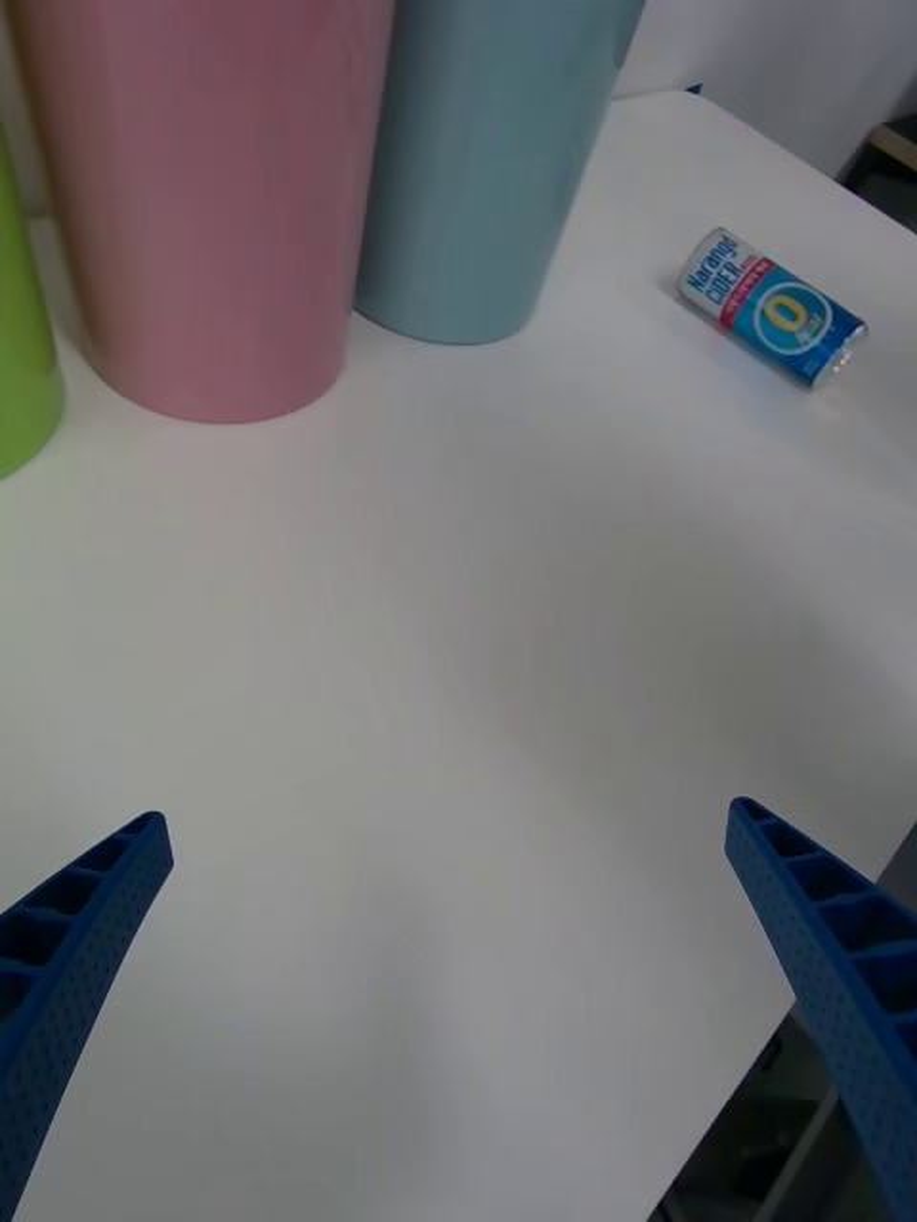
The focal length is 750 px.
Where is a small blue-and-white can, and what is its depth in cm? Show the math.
Location: (776, 308)
Edge pixels: (690, 259), (845, 360)
Span in pixels = √((845 − 690)² + (360 − 259)²) = 185 px
True span ≈ 13.0 cm
Depth = focal length × true span / span in pixels = 750 × 13.0 / 185 = 52.7 cm
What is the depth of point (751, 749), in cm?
37.3
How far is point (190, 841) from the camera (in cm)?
27.9
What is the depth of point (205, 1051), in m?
0.249
